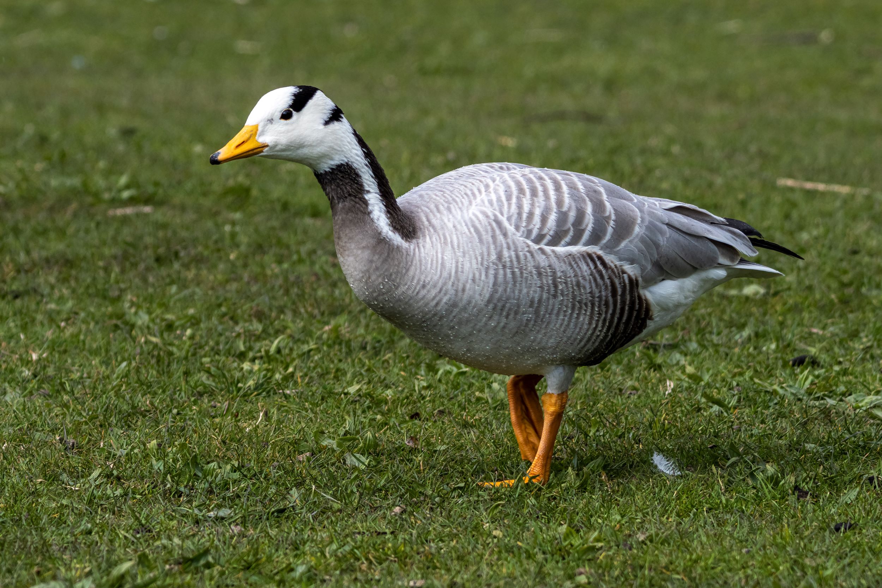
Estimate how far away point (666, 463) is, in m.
9.516
